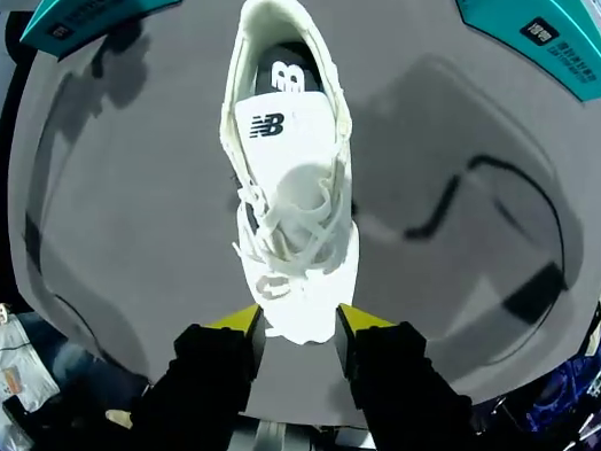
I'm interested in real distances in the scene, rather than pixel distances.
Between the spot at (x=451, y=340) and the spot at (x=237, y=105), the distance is 13.8 inches.
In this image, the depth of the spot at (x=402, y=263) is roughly 9.5 inches.
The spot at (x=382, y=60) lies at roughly 8.4 inches from the camera.
